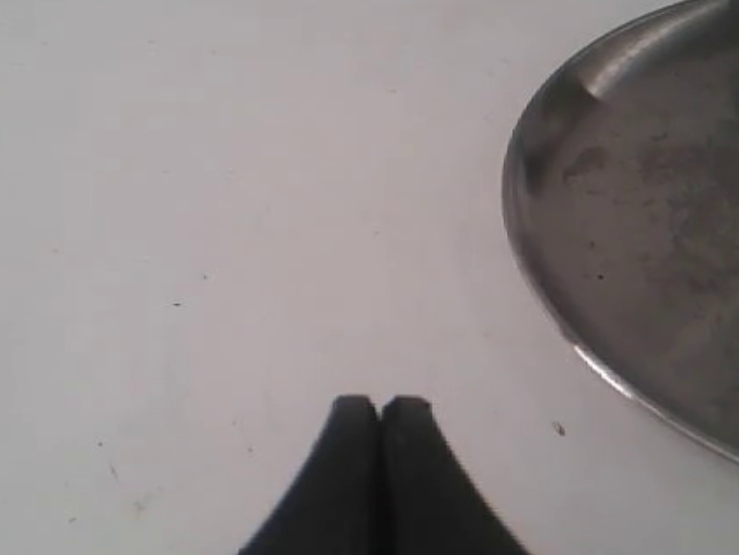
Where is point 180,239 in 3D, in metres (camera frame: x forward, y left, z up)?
(0.349, 0.077, 0.015)

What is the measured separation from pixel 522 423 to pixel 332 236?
4.35 inches

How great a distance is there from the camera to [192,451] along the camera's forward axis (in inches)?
10.98

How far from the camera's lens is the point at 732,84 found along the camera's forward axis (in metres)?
0.36

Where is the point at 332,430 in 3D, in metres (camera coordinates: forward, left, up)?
(0.105, 0.005, -0.018)

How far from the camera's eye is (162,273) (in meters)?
0.34

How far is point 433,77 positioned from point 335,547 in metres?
0.34

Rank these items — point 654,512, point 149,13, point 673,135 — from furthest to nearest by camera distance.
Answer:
point 149,13 > point 673,135 > point 654,512

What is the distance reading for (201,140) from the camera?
394 mm

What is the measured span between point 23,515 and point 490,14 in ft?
1.01

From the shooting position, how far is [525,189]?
0.33m

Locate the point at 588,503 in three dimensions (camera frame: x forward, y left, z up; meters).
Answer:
(0.246, -0.061, -0.063)

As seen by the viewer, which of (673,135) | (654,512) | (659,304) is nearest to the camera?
(654,512)

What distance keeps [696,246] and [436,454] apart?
23.4cm

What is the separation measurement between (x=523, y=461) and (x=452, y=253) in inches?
3.50

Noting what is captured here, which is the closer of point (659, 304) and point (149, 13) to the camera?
point (659, 304)

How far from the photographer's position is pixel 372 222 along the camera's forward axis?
0.34m

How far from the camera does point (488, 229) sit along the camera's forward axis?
1.066 ft

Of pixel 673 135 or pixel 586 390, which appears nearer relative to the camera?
pixel 586 390

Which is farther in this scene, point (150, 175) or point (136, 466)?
point (150, 175)

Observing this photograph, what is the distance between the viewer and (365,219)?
0.34 m

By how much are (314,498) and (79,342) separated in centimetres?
25.2

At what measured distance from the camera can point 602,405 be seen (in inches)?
10.47
